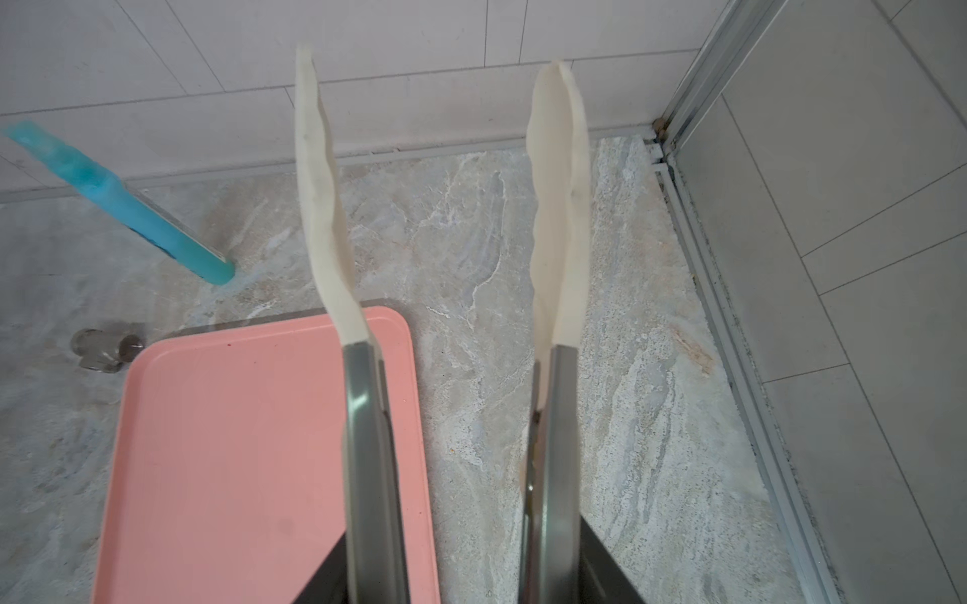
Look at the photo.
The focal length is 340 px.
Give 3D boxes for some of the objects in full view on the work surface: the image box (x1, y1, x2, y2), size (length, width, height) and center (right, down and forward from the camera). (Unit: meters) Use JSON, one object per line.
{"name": "small metal object", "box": [71, 329, 144, 373], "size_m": [0.046, 0.035, 0.024], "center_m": [-0.360, 0.044, 0.306]}

